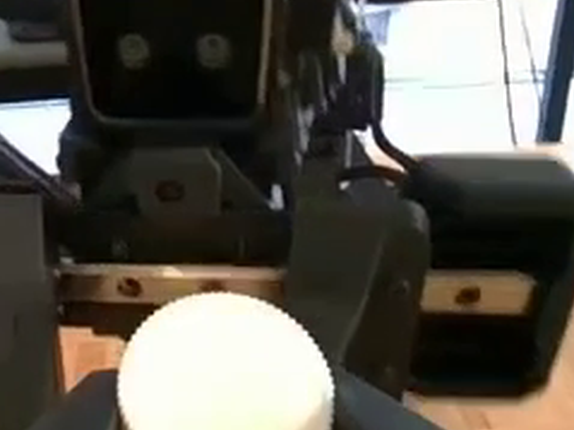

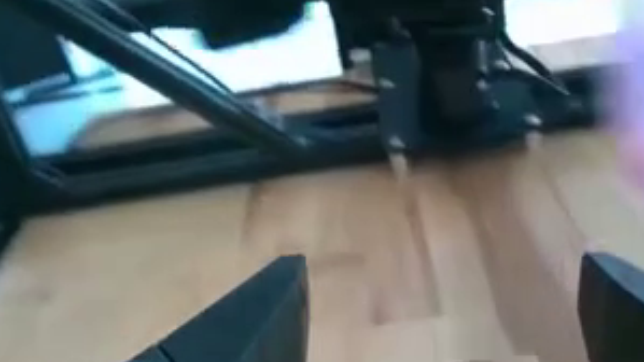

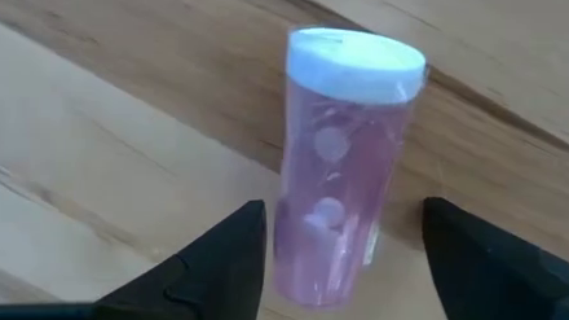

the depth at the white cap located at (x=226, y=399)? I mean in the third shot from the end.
91 millimeters.
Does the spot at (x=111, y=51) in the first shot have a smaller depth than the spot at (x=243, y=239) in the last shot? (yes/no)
No.
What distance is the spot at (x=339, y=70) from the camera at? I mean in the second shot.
696 millimeters.
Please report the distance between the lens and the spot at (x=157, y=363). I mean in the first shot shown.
92 millimeters.
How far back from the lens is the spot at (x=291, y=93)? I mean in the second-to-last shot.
681 millimeters.
